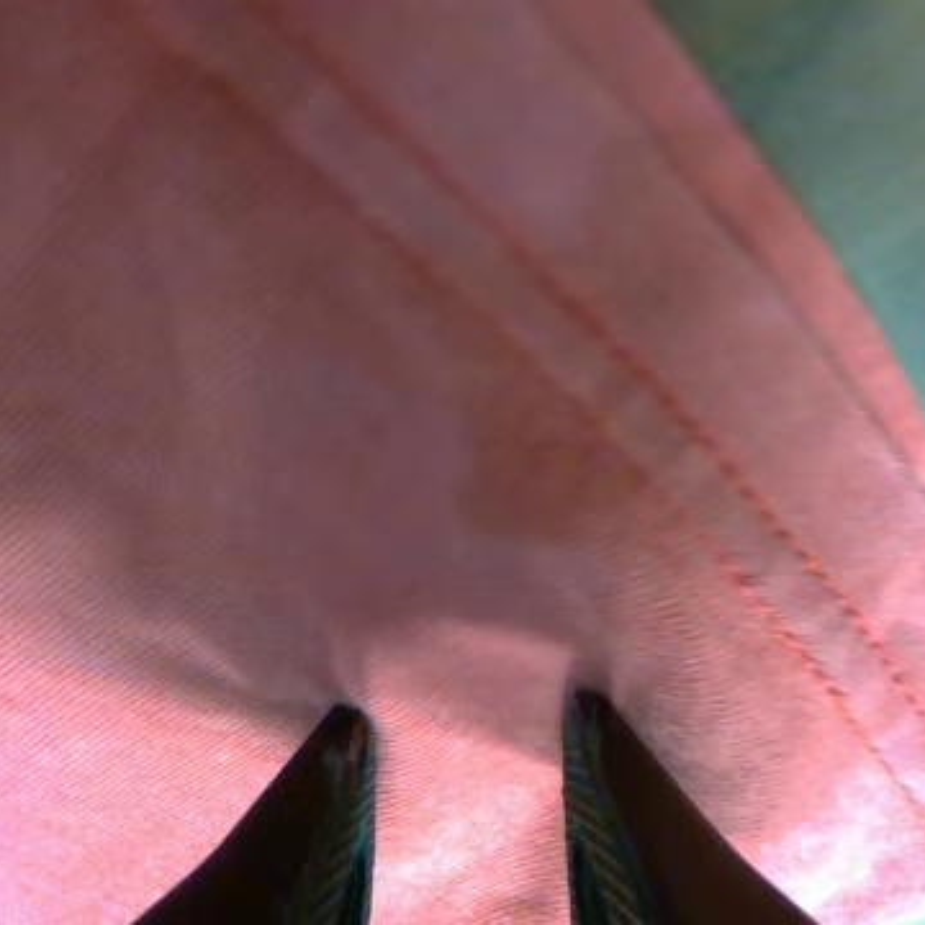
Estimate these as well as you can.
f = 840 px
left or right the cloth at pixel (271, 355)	Left.
